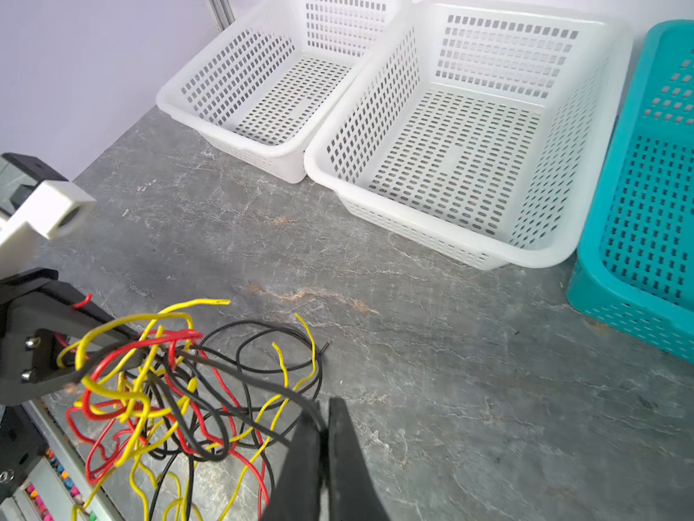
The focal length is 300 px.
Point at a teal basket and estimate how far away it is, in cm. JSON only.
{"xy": [656, 274], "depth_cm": 31.5}
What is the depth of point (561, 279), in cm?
32.7
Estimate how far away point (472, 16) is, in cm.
41.5
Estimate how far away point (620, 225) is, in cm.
33.8
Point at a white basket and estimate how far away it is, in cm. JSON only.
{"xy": [456, 148], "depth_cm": 42.4}
